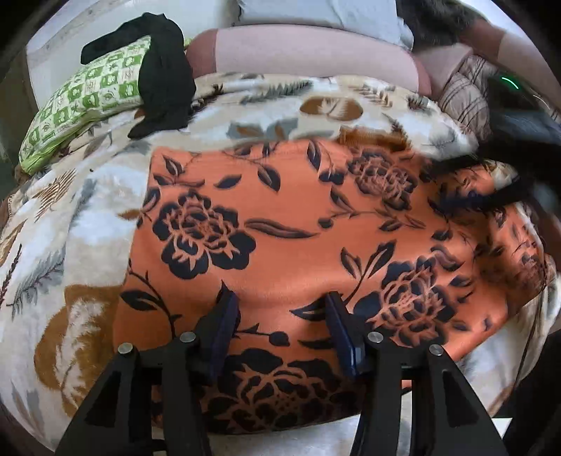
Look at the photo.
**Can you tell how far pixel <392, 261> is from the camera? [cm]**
Approximately 13.0 cm.

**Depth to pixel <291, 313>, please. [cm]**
That's 11.6 cm.

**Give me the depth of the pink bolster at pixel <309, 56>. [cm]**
Its depth is about 41.5 cm.

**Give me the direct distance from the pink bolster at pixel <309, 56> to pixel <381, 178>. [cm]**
Close to 49.0 cm.

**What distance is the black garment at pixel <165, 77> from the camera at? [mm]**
Around 300 mm.

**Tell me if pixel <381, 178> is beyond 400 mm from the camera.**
no

